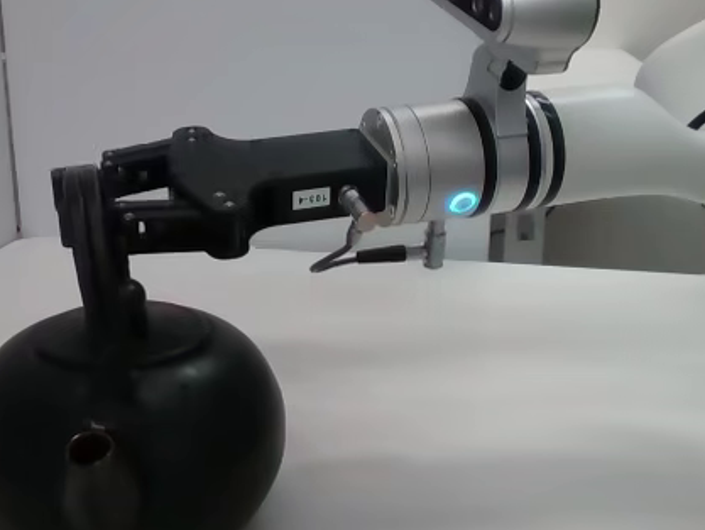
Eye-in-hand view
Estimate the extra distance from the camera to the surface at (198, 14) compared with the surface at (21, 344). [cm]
40cm.
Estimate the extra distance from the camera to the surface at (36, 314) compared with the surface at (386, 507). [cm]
23cm.
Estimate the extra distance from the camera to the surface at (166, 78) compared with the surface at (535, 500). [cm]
35cm.
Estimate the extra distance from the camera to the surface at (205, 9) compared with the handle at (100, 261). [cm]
41cm.
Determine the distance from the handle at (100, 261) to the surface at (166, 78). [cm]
45cm.
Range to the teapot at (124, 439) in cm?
38cm.
